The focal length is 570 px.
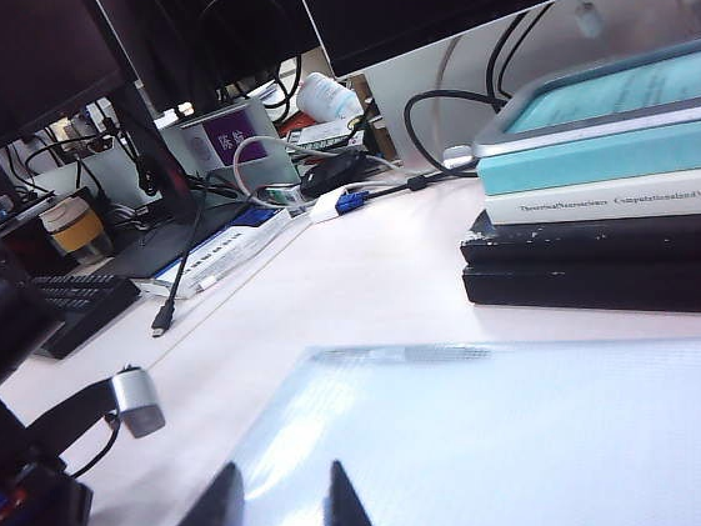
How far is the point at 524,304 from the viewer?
16.05 inches

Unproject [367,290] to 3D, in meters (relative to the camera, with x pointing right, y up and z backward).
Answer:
(0.016, -0.026, -0.528)

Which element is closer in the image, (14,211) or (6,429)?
(6,429)

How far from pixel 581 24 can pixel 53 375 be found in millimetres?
670

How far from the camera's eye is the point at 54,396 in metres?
0.624

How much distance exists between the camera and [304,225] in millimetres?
758

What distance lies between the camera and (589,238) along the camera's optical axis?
14.36 inches

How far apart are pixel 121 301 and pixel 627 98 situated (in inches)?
26.20

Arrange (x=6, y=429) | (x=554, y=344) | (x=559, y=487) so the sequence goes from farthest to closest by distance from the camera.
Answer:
(x=554, y=344) → (x=6, y=429) → (x=559, y=487)

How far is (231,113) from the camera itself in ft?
2.820

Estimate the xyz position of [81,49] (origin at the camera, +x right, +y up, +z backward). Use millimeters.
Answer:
(-342, 272, -715)

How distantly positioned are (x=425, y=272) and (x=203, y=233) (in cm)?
50.8

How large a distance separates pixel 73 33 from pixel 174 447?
21.77 inches

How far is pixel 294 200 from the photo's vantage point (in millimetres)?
827

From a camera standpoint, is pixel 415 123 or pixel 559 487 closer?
pixel 559 487

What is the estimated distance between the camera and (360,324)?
48.2cm

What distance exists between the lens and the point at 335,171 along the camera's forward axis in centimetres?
78.7

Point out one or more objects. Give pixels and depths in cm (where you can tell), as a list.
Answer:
- file bag [510, 451]: 30.5 cm
- loose cable plug [163, 320]
- keyboard [74, 306]: 79.7 cm
